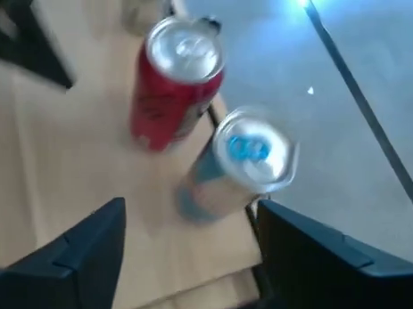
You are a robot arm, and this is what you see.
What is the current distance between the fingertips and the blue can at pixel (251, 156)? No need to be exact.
Roughly 3 in.

